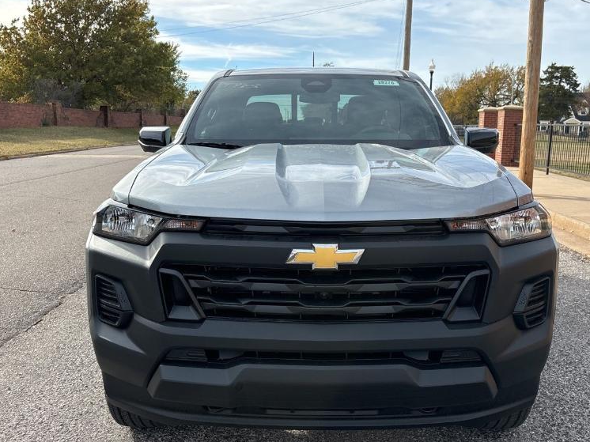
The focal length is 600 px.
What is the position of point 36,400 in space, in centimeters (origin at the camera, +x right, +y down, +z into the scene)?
(-137, 95, 319)

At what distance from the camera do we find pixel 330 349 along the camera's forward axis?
2092 millimetres

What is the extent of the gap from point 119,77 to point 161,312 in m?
51.3

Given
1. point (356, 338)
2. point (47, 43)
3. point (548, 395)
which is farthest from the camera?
point (47, 43)

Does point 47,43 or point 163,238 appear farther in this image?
point 47,43

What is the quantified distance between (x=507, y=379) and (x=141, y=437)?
1680 millimetres

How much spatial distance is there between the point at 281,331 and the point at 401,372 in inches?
17.6

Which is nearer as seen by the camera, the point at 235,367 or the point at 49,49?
the point at 235,367

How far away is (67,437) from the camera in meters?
2.81

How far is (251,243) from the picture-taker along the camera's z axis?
2.11 metres

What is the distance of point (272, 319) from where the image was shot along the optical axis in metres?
2.15

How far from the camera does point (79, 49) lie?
5009 cm

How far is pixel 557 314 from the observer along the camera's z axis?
458 cm

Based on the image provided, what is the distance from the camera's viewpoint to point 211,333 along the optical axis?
6.96ft

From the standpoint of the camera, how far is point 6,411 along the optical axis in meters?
3.08

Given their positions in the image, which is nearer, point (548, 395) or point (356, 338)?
point (356, 338)

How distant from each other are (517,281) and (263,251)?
36.8 inches

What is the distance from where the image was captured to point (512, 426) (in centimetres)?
261

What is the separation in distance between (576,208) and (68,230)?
781 centimetres

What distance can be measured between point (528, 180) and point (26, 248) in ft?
27.7

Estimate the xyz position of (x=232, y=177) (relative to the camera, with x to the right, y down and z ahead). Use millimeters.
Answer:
(-251, -176, 2455)

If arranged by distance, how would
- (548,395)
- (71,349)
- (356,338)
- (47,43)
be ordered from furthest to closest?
(47,43), (71,349), (548,395), (356,338)

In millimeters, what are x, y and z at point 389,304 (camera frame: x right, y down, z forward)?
(341, 300, 2146)
